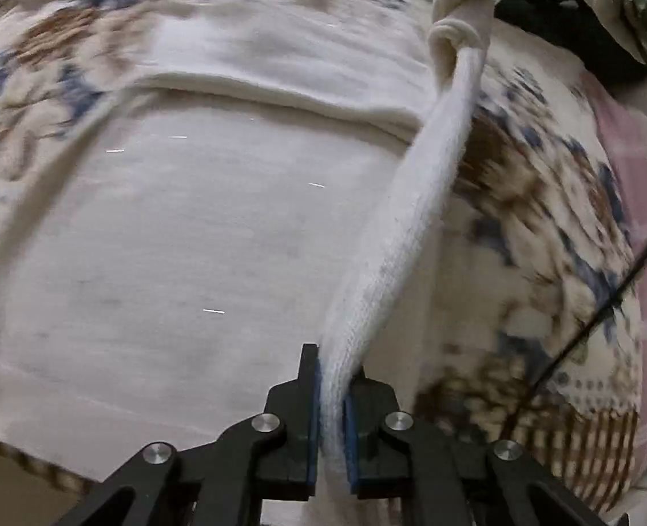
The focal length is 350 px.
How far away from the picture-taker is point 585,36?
0.47 m

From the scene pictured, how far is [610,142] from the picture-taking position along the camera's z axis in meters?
0.45

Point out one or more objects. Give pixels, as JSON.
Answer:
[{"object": "floral blanket", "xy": [541, 215]}, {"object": "white knit garment", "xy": [186, 238]}]

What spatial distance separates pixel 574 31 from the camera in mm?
467

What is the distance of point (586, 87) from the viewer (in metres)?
0.51

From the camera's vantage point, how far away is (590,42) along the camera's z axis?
471 mm
